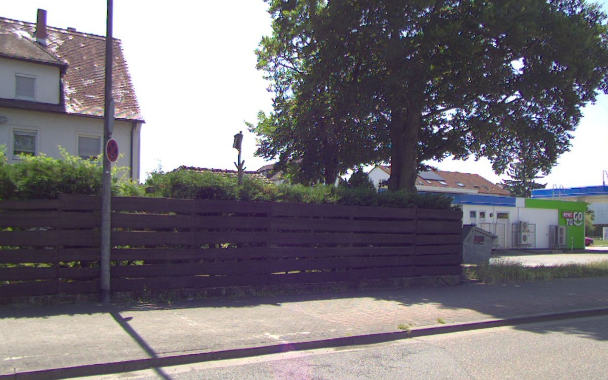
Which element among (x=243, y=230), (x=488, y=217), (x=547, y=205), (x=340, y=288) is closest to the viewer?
(x=243, y=230)

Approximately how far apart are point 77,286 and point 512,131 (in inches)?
606

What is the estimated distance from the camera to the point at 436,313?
337 inches

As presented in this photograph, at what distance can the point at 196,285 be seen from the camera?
9806 mm

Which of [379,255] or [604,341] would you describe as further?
[379,255]

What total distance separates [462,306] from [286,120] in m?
12.4

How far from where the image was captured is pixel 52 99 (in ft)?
83.9

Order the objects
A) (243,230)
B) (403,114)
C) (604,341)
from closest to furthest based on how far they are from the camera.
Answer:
(604,341) < (243,230) < (403,114)

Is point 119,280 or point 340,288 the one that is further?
point 340,288

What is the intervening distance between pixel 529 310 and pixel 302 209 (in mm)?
4741

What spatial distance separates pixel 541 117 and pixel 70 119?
21.4 metres

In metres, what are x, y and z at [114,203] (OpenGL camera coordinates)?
(-3.37, -0.22, -9.01)

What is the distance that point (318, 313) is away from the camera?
8.28 m

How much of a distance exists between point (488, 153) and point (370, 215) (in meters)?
12.2

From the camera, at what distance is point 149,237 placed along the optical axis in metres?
9.29

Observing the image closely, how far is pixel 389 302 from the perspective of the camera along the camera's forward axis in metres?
9.67

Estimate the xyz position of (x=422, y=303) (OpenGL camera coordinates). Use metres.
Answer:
(2.20, -2.04, -9.72)

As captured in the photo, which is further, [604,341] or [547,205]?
[547,205]

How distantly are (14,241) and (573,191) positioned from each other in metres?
45.0

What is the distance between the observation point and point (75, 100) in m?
26.7

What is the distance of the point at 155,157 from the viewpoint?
570 inches

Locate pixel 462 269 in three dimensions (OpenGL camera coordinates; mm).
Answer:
(4366, -2138, -14496)

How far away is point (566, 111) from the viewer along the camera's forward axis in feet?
56.7
